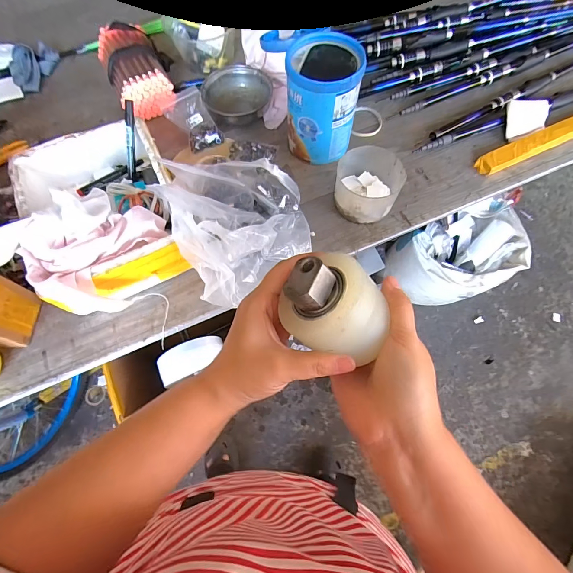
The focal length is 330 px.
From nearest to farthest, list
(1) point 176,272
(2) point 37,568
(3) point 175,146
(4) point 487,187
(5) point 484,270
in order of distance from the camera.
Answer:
(2) point 37,568 < (1) point 176,272 < (4) point 487,187 < (3) point 175,146 < (5) point 484,270

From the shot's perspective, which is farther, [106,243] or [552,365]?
[552,365]

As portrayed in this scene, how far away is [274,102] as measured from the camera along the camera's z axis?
715mm

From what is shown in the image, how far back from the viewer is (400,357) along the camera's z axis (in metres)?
0.22

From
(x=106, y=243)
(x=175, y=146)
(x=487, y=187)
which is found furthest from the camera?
(x=175, y=146)

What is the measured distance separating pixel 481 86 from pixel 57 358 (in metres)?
0.99

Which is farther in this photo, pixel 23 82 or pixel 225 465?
pixel 225 465

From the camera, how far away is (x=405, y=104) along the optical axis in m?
0.71

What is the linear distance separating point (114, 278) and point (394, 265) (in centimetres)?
96.0

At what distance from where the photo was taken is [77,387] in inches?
48.24

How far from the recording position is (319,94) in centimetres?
53.5

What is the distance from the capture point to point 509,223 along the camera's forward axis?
3.389ft

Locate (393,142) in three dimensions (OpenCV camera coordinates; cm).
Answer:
(22.5, -30.3, 69.0)

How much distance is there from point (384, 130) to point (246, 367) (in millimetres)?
648

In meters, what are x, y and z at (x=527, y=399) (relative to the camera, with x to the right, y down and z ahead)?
(0.892, 0.418, 1.216)

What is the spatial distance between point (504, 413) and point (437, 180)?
100.0 cm

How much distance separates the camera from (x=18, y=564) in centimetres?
20.9

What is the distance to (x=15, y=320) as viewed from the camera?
19.52 inches

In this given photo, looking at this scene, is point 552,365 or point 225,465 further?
point 552,365

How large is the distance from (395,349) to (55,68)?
3.220 ft

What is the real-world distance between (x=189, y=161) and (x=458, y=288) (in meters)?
0.87

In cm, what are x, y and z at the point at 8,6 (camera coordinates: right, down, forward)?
(-74.4, -74.7, 87.7)

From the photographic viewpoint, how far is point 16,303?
501 millimetres
